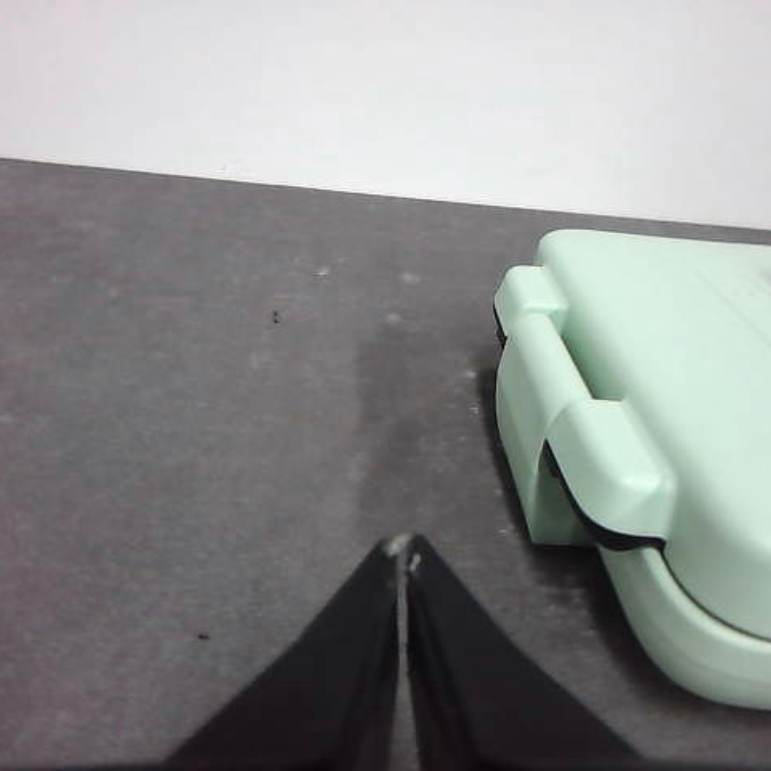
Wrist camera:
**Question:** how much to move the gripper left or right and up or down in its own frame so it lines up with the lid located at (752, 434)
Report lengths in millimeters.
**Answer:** To line the gripper up with the lid located at (752, 434) in its own frame, it should move 112 millimeters to the right and 26 millimeters down.

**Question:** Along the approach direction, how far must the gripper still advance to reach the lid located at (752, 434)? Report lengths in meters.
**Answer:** Approx. 0.111 meters.

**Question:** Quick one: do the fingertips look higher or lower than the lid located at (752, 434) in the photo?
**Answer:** In the photo, the fingertips appear lower than the lid located at (752, 434).

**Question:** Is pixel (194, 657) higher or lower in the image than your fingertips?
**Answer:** In the image, pixel (194, 657) appears lower than the fingertips.

